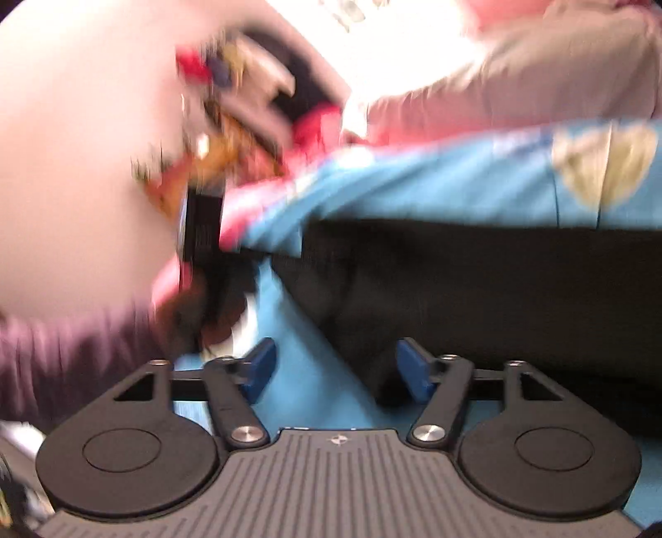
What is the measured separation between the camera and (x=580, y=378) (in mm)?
121

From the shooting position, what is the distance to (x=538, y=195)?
21.6 cm

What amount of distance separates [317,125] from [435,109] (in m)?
1.448

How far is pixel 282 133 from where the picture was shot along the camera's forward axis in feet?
7.133

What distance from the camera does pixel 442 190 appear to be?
1.039 ft

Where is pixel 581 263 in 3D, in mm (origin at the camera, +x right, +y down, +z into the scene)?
(154, -4, 153)

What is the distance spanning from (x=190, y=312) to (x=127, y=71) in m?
2.289

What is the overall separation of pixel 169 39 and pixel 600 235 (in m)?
2.594

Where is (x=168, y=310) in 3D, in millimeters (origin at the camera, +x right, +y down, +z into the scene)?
(-186, 44, 299)

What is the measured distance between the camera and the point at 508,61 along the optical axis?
1.685ft

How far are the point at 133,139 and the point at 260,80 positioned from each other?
3.238ft

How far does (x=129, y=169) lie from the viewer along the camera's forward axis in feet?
5.492

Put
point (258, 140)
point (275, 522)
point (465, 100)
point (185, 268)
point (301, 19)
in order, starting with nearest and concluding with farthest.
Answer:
1. point (275, 522)
2. point (185, 268)
3. point (465, 100)
4. point (301, 19)
5. point (258, 140)

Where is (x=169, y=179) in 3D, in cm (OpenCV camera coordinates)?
(-110.4, -58.6, 173.0)

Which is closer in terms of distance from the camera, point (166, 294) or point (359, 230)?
point (166, 294)

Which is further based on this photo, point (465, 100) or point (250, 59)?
point (250, 59)

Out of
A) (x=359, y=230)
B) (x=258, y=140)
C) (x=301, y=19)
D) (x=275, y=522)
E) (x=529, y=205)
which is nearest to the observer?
(x=275, y=522)

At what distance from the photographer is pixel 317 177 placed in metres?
0.627

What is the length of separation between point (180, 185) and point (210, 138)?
42.3 centimetres

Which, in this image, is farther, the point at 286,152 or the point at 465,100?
the point at 286,152

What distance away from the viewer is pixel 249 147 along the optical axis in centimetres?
196.8

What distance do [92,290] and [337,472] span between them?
2312 mm

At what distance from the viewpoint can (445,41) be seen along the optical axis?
0.893 meters
